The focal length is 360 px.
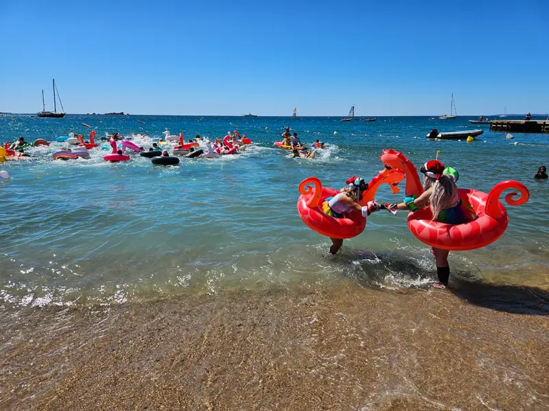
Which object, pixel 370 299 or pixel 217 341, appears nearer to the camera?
pixel 217 341

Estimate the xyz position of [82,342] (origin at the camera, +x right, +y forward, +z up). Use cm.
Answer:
(-193, 364, -137)

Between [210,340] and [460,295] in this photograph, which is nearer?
[210,340]

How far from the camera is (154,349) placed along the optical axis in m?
3.52

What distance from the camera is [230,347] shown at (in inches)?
140

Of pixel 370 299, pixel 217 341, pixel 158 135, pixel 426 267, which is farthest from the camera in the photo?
pixel 158 135

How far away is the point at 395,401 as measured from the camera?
9.42 feet

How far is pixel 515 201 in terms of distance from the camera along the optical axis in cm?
448

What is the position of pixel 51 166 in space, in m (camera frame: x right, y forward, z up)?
(-9.68, 15.70, 1.71)

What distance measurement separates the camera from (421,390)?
2990 mm

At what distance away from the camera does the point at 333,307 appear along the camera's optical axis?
4305 millimetres

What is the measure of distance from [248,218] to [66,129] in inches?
2238

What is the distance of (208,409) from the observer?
9.30 ft

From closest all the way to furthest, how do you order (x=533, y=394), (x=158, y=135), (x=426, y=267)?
(x=533, y=394) → (x=426, y=267) → (x=158, y=135)

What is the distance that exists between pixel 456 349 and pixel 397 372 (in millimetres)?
766

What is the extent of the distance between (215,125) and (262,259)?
76.3m

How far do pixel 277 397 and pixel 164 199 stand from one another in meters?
7.60

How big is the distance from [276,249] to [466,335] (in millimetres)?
3160

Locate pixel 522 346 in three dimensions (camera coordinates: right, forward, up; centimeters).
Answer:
(243, 355, -139)

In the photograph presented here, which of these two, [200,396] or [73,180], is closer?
[200,396]

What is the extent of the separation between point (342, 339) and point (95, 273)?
366 centimetres

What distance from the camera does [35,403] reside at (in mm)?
2871

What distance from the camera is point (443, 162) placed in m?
18.1
